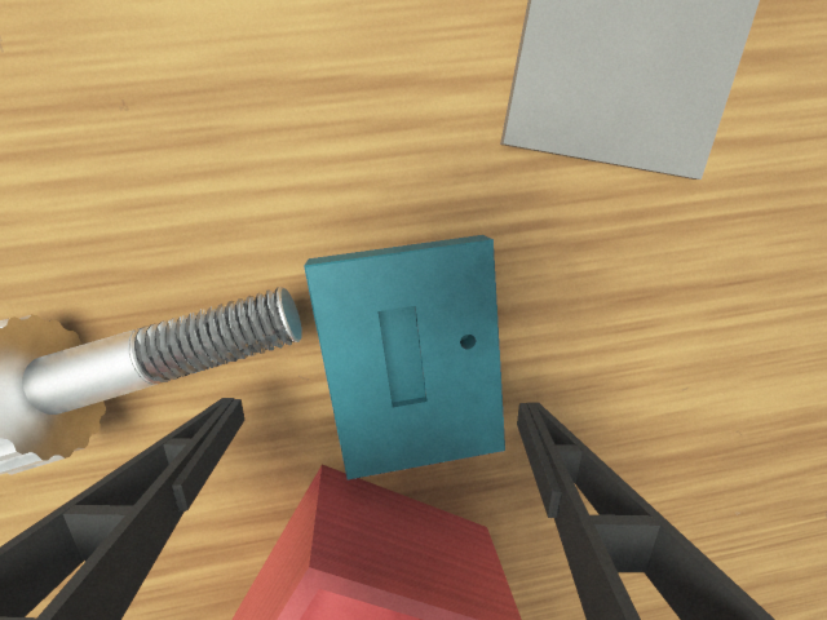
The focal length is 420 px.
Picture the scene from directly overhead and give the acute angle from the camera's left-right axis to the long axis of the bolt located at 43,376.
15°
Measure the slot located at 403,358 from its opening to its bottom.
3mm
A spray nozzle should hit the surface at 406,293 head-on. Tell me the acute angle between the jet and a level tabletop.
90°
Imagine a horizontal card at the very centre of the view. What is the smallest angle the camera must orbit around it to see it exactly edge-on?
71°
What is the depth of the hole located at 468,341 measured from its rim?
8mm
